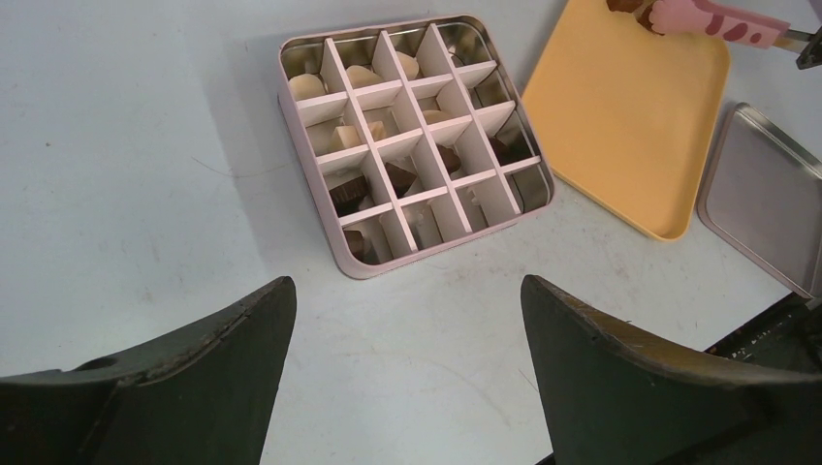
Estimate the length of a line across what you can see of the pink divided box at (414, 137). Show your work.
True size ≈ 18.6 cm
Opposite edges: (374, 26), (453, 245)
Size in pixels = √((453 - 374)² + (245 - 26)²) = 233 px
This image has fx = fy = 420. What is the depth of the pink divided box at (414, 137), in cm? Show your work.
Distance from the camera = focal length · true size / size in pixels = 420 · 18.6 / 233 = 33.5 cm
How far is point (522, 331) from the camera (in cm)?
36.4
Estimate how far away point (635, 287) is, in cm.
40.9
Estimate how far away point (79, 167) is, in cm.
29.5
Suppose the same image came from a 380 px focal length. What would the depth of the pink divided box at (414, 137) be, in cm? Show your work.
Distance from the camera = focal length · true size / size in pixels = 380 · 18.6 / 233 = 30.3 cm
